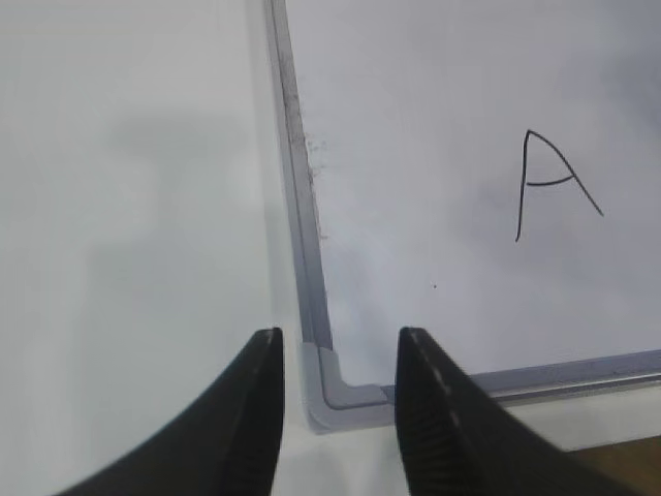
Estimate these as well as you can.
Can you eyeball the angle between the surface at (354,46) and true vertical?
89°
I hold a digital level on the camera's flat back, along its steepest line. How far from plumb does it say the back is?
66°
